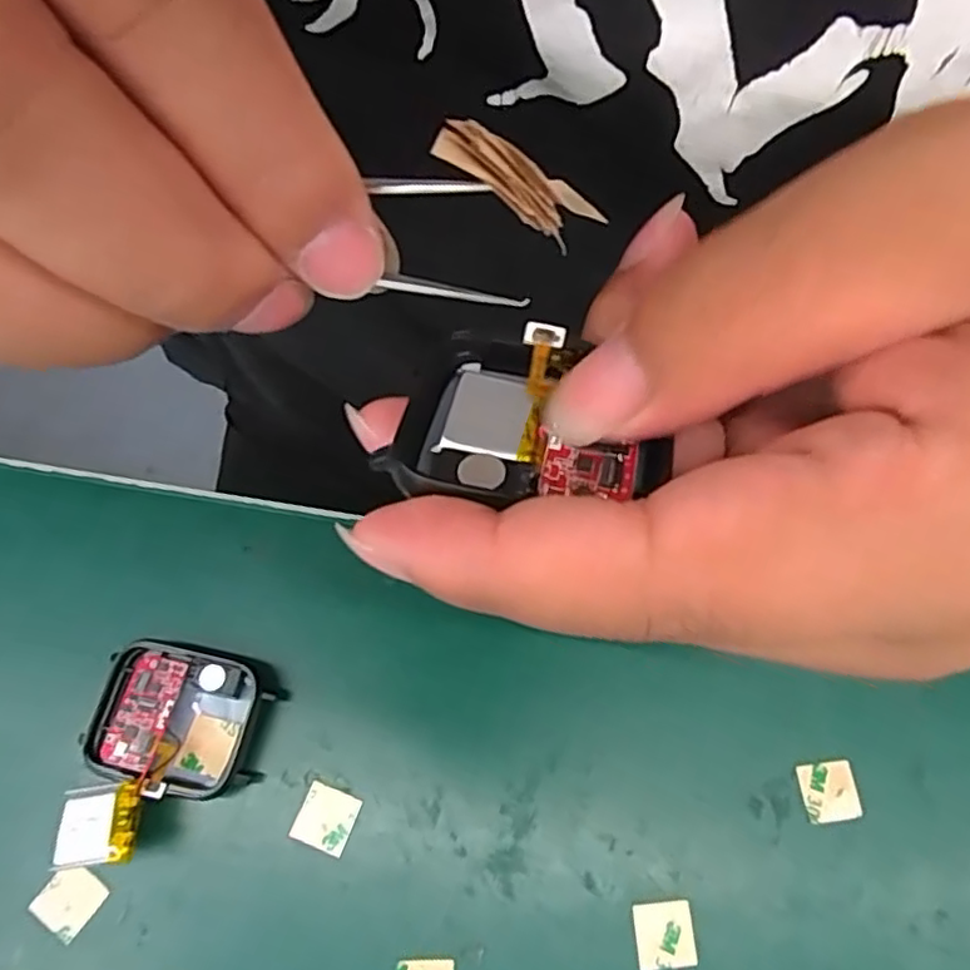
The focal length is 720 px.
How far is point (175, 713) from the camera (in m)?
0.199
